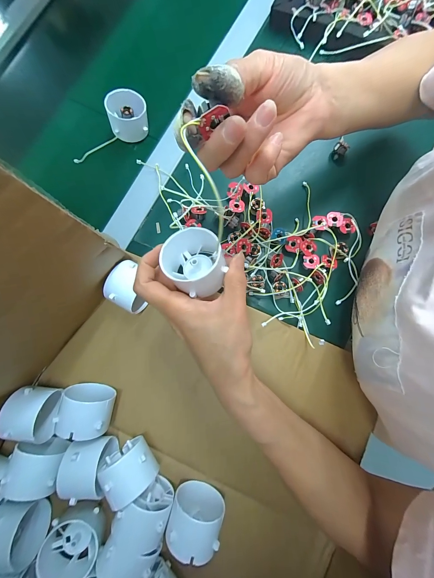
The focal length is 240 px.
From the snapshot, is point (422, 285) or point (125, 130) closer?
point (422, 285)

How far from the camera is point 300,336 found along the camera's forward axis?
0.28 meters

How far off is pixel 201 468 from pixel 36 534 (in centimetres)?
16.6

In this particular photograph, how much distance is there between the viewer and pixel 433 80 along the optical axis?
203 mm

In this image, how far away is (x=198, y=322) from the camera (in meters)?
0.18

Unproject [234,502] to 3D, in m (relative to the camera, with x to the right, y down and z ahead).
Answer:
(0.019, 0.225, 0.251)

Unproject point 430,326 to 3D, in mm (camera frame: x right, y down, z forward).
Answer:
(136, 24, 151)

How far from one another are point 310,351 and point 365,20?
1.505 feet

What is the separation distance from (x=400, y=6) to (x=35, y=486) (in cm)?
71.7

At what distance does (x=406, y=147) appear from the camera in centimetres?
31.9

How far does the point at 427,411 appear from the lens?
156 millimetres

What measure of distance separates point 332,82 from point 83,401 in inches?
13.32

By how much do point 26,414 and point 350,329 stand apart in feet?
1.15

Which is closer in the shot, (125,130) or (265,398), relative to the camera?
(265,398)

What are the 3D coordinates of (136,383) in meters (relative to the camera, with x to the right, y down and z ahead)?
(-0.090, 0.106, 0.265)

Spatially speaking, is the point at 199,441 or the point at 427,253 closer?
the point at 427,253

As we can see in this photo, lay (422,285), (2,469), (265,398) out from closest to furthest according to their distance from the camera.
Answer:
(422,285), (265,398), (2,469)

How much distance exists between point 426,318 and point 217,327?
0.455 feet

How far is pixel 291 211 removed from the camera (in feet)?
1.01

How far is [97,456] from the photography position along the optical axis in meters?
0.22

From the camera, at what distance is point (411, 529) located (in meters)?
0.16

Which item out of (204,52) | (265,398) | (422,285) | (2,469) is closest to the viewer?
(422,285)

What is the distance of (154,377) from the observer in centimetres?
26.5
